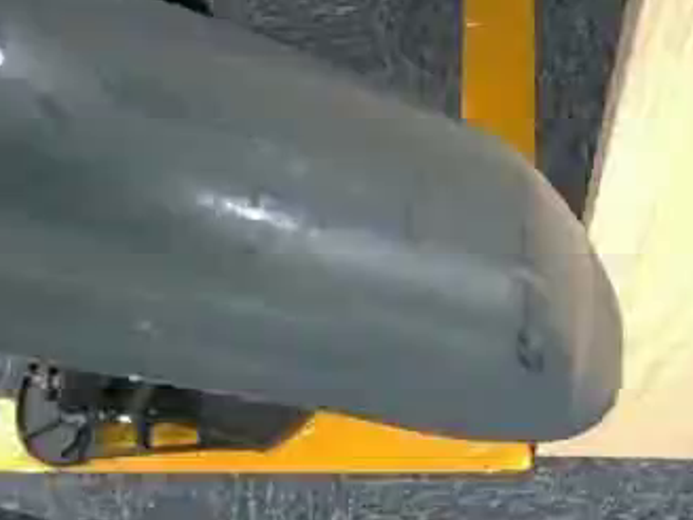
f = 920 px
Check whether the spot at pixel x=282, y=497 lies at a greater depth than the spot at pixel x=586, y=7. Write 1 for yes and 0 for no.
0
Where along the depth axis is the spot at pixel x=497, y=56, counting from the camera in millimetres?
805 mm
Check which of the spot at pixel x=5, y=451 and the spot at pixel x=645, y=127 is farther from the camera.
The spot at pixel x=5, y=451
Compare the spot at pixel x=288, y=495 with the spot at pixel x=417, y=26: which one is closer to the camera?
The spot at pixel x=288, y=495
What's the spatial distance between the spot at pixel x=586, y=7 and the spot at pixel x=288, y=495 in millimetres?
486 mm
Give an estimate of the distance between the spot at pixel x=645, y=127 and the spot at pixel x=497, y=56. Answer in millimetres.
566 mm
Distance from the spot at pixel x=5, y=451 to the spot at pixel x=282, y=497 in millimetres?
234 mm
